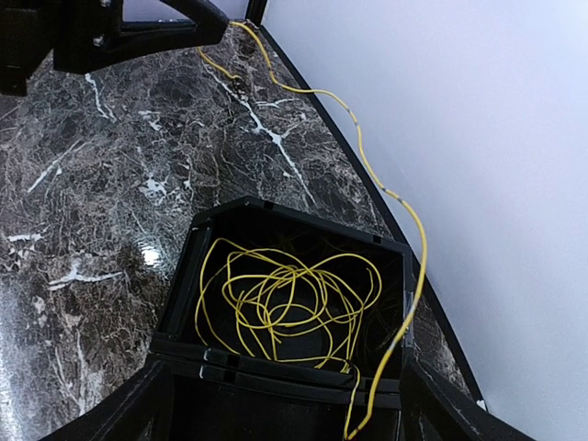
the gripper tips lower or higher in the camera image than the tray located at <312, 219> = lower
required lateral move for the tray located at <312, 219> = right
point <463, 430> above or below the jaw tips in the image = below
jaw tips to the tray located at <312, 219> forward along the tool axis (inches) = 5.9
